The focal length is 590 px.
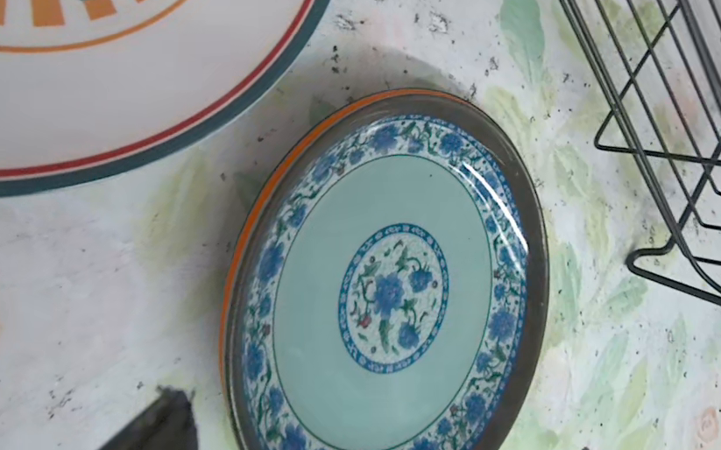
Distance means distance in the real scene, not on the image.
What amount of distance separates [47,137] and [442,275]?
0.511ft

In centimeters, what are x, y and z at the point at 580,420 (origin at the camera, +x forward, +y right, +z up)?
(34.7, 12.8, -10.3)

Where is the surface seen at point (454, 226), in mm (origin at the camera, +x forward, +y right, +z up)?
(265, 43, 0)

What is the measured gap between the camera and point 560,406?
0.337m

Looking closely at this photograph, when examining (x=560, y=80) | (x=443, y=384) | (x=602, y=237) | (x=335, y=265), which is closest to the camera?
(x=335, y=265)

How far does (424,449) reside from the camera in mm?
263

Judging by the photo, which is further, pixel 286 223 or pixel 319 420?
pixel 319 420

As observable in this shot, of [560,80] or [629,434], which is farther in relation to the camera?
[629,434]

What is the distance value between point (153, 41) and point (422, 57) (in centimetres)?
12.1

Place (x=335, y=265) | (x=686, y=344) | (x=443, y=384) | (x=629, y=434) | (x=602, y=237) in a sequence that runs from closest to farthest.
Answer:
1. (x=335, y=265)
2. (x=443, y=384)
3. (x=602, y=237)
4. (x=629, y=434)
5. (x=686, y=344)

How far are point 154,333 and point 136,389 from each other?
17mm

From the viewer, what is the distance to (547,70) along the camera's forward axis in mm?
300

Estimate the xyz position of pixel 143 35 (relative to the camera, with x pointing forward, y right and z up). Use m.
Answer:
(0.177, -0.059, 0.051)

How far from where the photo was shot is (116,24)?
0.174 meters

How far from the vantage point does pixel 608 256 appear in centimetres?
34.4

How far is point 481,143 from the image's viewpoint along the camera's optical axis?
0.839ft

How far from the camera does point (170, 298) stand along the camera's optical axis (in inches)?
8.97

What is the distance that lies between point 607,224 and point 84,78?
0.278 m

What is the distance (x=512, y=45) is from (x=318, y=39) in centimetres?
10.5

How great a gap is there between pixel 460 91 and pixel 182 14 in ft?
0.444

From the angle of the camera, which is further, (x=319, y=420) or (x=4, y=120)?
(x=319, y=420)

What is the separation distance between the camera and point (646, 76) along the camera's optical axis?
0.343 metres

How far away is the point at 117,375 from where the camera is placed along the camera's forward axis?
0.734ft
